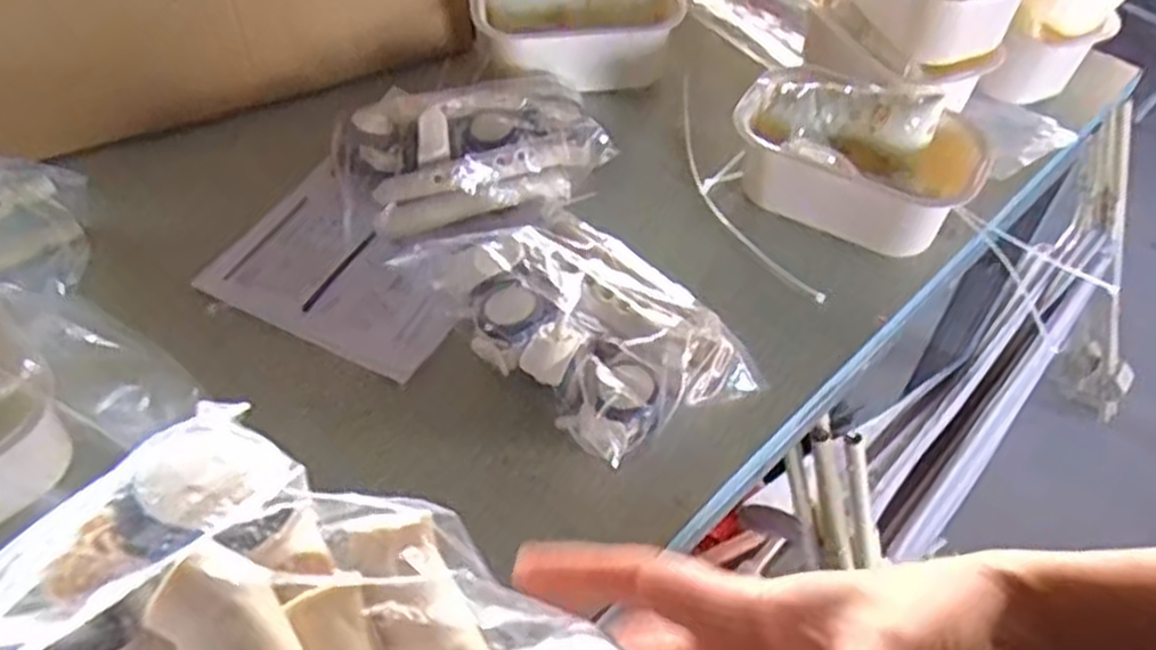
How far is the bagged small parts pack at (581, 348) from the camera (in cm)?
68.2
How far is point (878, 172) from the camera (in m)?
0.72
